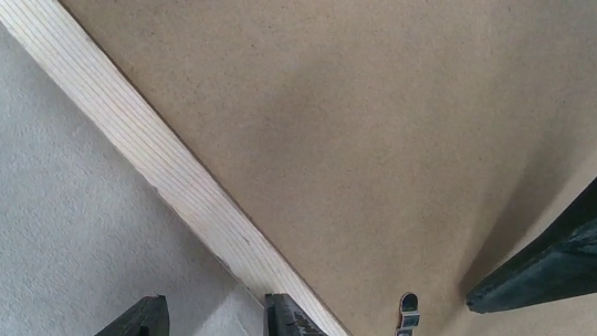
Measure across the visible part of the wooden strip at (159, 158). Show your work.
Physical span ~ 1.4 cm
Edge pixels: (143, 174), (178, 141)
Span in the image = sqrt((178 - 143)**2 + (174 - 141)**2) = 48 px
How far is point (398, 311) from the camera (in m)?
0.181
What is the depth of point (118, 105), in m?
0.130
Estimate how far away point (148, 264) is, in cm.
15.6
